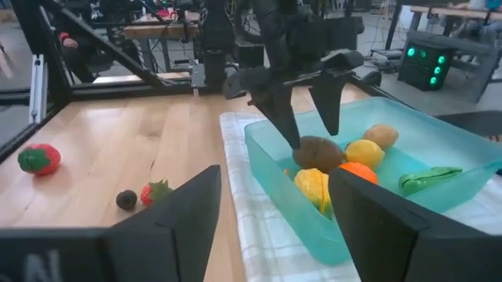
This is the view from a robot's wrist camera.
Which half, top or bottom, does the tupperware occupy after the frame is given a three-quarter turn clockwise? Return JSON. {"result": "top"}
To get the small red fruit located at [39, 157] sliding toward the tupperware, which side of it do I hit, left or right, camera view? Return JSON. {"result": "left"}
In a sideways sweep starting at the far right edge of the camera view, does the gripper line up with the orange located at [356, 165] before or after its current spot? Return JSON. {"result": "before"}
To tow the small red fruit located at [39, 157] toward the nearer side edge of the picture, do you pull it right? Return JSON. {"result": "no"}
